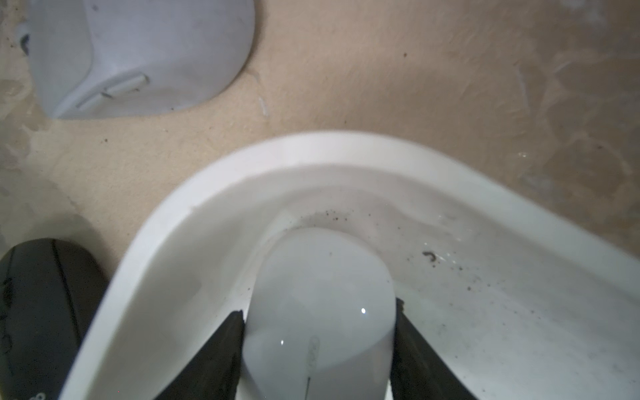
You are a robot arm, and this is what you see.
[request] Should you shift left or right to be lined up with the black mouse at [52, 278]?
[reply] Left.
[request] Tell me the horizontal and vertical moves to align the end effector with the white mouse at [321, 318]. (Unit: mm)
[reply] 1 mm right; 22 mm up.
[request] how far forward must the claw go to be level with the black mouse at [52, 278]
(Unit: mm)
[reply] 15 mm.
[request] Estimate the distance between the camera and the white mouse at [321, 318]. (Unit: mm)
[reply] 74 mm.
